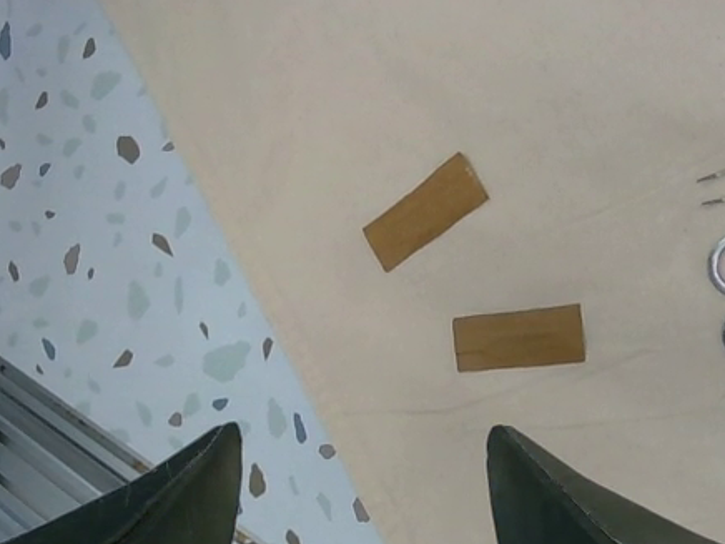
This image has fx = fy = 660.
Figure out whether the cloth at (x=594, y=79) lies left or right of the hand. Right
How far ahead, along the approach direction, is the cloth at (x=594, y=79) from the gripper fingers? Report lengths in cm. Approx. 17.4 cm
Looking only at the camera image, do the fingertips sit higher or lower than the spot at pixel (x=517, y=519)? Higher
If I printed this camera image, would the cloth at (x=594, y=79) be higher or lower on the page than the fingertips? Higher
